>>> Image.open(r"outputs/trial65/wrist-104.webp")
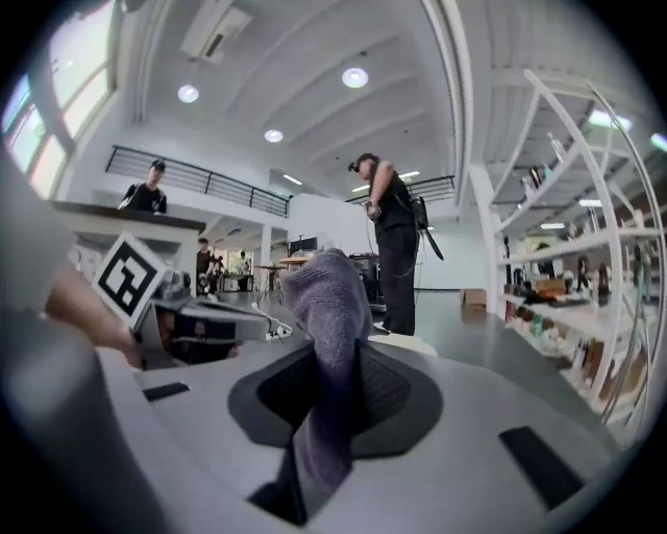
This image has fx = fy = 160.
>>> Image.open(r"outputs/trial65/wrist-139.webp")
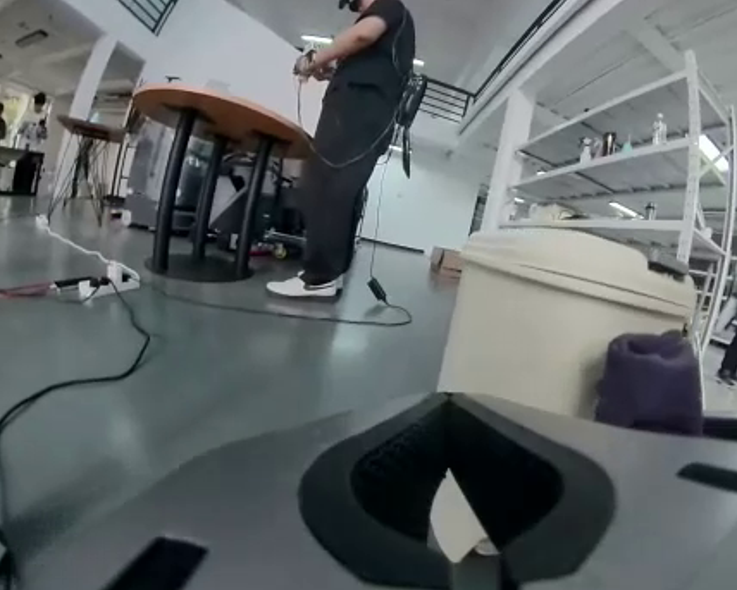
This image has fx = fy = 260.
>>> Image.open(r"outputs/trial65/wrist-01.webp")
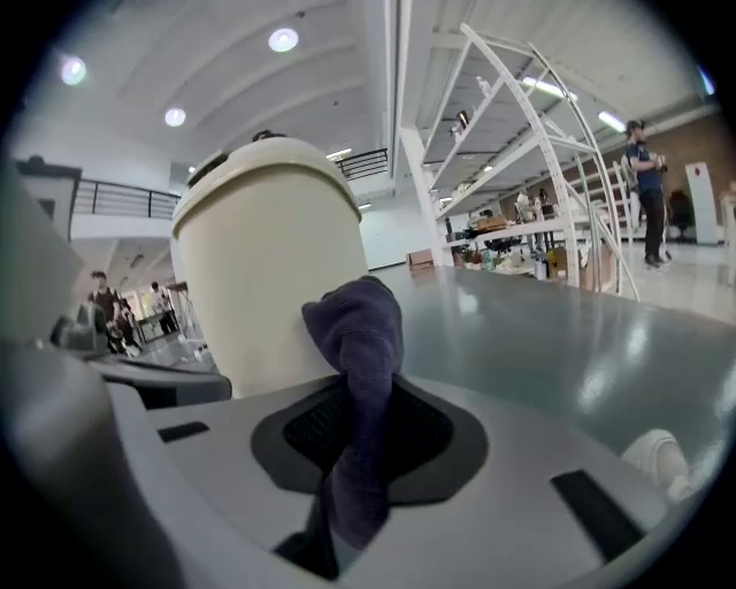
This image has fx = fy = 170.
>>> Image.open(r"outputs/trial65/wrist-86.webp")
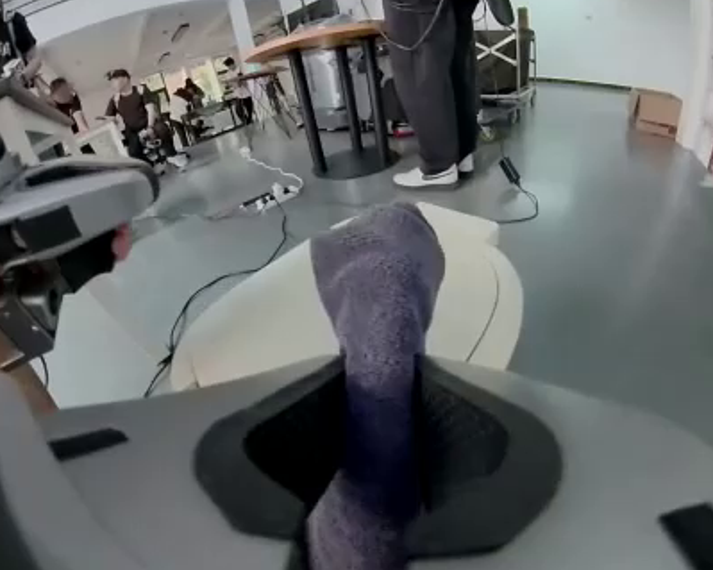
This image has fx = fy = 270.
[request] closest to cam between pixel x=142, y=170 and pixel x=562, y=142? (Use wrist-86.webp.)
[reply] pixel x=142, y=170
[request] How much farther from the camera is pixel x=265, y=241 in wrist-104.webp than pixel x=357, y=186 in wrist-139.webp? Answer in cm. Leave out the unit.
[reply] 417
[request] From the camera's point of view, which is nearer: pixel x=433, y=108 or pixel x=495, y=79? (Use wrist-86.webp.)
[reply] pixel x=433, y=108
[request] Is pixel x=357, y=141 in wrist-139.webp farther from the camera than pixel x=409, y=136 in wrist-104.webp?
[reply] nope
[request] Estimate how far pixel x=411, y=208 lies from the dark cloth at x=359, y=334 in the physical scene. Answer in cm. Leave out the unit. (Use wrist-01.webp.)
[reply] 629
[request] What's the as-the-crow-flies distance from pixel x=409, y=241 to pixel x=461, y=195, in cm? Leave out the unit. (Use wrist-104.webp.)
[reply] 354
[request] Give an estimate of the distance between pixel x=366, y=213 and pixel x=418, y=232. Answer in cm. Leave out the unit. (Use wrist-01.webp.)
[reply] 189
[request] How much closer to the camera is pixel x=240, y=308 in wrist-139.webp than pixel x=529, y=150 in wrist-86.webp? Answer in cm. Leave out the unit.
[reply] 29
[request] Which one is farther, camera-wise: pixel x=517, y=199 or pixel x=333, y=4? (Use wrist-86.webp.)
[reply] pixel x=333, y=4
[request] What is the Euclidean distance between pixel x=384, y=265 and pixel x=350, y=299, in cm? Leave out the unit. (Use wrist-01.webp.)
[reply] 589
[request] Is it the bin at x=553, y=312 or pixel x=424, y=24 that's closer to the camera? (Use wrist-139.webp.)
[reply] bin at x=553, y=312
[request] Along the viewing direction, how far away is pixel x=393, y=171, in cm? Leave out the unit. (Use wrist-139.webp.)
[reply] 542
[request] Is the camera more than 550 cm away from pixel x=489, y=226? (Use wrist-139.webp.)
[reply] nope
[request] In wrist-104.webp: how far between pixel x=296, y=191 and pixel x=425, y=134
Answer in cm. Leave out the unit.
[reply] 595
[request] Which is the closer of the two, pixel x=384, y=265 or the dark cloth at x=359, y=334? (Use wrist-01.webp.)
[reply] dark cloth at x=359, y=334
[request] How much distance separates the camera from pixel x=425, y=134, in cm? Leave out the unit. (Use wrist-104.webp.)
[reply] 419
